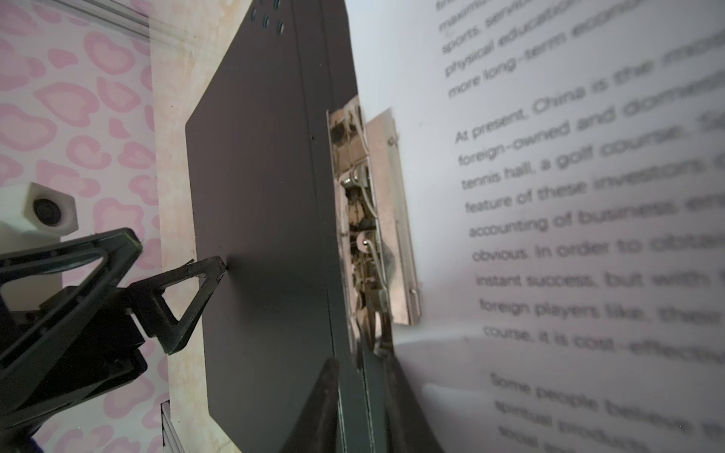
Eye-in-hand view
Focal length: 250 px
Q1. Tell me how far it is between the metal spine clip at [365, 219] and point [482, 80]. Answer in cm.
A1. around 5.5 cm

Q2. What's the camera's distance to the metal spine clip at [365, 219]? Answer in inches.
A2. around 3.9 in

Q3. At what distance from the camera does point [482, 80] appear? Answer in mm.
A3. around 69 mm

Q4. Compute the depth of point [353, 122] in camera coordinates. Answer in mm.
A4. around 103 mm

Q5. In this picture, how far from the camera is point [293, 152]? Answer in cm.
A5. around 14.0 cm

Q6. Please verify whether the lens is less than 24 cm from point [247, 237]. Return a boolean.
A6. true

